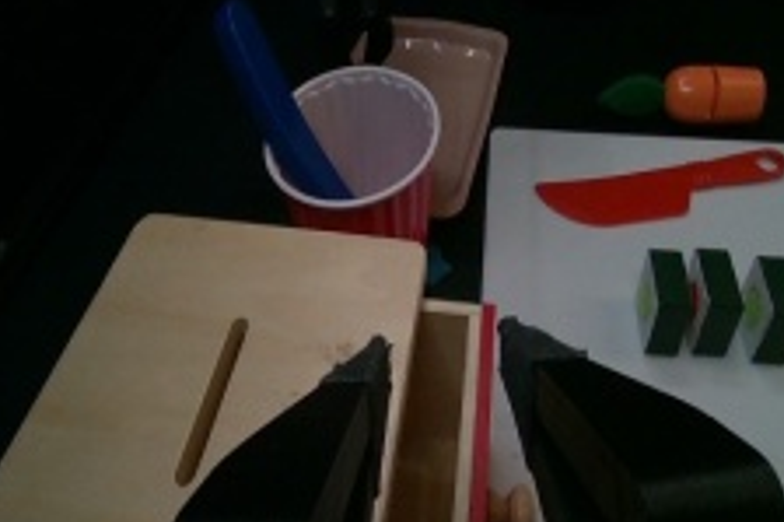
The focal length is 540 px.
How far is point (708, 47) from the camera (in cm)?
51.8
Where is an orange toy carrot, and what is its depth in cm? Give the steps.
Location: (705, 89)
Opposite edges: (600, 96), (764, 96)
Size in pixels = 764 - 600 = 164 px
Real size ≈ 12.8 cm
Depth = focal length × real size / size in pixels = 540 × 12.8 / 164 = 42.1 cm
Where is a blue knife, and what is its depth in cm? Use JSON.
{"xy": [267, 85], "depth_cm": 28.3}
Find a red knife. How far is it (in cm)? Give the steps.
Location: (670, 190)
Opposite edges: (662, 170), (669, 219)
Size in pixels = √((669 - 662)² + (219 - 170)²) = 49 px
Real size ≈ 3.6 cm
Depth = focal length × real size / size in pixels = 540 × 3.6 / 49 = 39.7 cm
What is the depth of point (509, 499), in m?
0.230
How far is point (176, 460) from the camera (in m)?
0.195
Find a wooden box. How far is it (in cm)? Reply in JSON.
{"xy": [246, 408], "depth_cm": 20.6}
